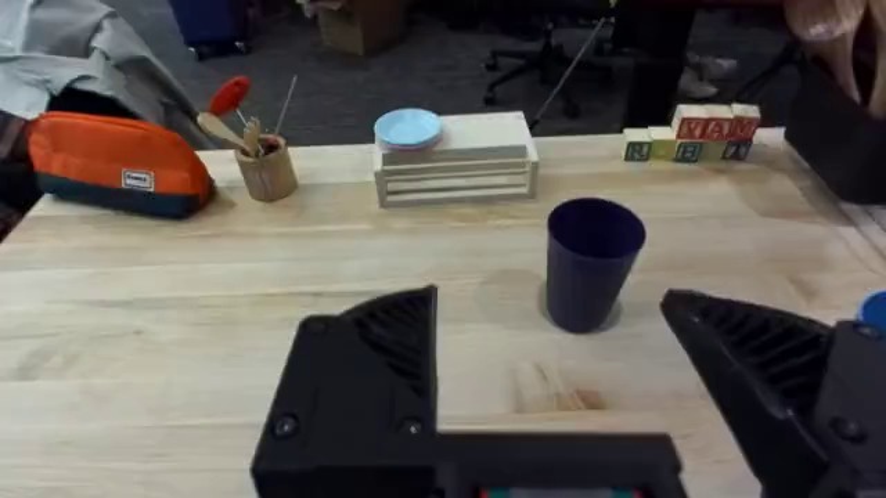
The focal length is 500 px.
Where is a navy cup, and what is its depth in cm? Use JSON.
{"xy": [594, 263], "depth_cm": 37.2}
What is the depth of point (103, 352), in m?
0.457
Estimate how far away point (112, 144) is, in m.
0.563
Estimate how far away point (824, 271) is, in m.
0.494
